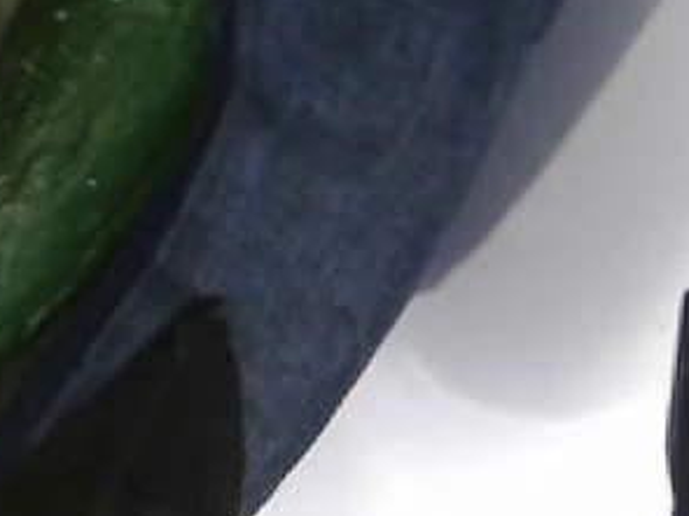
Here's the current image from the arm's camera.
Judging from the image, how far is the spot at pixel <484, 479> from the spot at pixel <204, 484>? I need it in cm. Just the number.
16.4
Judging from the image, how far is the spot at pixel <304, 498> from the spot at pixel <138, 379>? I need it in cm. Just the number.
22.7
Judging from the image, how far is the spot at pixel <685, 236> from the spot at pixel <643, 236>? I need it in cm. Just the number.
1.0
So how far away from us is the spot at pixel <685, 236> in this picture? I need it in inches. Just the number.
8.3
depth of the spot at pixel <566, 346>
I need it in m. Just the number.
0.237
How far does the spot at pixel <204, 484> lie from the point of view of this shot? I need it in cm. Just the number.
10.8
